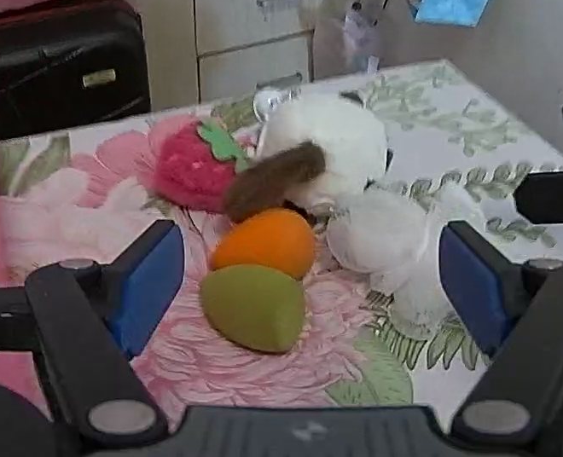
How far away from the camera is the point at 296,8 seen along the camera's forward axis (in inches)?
46.31

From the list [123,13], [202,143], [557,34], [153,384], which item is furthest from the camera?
[123,13]

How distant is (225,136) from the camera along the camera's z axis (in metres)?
0.376

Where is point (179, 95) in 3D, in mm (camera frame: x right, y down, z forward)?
(-195, -250, 1181)

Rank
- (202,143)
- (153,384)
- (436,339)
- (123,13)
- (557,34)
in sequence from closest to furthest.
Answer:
(153,384), (436,339), (202,143), (557,34), (123,13)

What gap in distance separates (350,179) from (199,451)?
0.284 m

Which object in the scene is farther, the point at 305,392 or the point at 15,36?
the point at 15,36

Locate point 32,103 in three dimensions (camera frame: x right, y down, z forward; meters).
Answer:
(-0.336, -0.156, 0.801)

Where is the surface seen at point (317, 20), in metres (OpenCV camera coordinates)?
(0.071, -0.407, 1.200)

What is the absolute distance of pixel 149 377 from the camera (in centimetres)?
29.3

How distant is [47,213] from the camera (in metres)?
0.366

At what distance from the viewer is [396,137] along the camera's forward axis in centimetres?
44.1

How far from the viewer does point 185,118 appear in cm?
44.1

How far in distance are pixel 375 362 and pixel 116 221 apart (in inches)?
6.67

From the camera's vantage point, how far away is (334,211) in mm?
333

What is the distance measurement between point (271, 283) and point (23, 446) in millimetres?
237

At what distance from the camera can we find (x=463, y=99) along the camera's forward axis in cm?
48.3

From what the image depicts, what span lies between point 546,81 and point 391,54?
16.66 inches

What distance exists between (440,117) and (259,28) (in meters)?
0.786

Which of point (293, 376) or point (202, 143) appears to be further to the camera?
point (202, 143)

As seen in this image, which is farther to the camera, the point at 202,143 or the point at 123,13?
the point at 123,13

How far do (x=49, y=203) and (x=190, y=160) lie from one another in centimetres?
9.6

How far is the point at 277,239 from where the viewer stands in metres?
0.319
